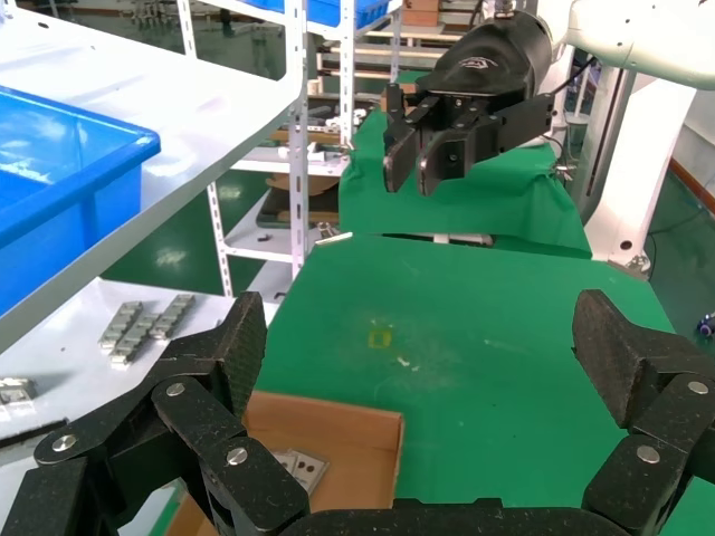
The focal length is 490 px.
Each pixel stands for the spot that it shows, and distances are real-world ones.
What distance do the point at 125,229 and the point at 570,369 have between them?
21.96 inches

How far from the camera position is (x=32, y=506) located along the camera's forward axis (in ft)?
0.266

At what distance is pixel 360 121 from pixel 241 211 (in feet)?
4.238

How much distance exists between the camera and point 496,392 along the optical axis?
1.980 ft

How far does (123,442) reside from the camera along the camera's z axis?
0.330 ft

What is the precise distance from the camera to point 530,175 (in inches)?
51.17

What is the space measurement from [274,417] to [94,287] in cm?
62.3

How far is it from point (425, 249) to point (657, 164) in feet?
4.223

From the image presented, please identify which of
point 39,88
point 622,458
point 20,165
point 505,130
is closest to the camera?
point 622,458

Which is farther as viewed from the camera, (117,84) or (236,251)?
(236,251)

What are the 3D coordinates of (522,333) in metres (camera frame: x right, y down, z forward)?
(0.242, 0.096, 0.698)

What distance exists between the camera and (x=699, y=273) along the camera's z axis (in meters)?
2.340

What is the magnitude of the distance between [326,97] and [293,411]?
1547mm

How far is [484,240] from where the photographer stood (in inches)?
54.81

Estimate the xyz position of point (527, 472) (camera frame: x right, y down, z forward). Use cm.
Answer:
(18.4, 22.1, 51.0)

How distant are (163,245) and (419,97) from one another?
7.329 feet

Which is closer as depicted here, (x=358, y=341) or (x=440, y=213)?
(x=358, y=341)

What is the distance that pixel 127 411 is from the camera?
0.339 feet

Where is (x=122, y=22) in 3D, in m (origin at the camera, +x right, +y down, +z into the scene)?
(-2.248, -2.354, 4.787)

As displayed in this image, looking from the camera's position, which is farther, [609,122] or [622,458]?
[609,122]

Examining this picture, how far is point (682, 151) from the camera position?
324.7 centimetres

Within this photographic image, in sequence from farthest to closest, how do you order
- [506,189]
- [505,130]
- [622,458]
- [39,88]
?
[506,189]
[39,88]
[505,130]
[622,458]

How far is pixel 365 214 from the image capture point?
1.410 metres
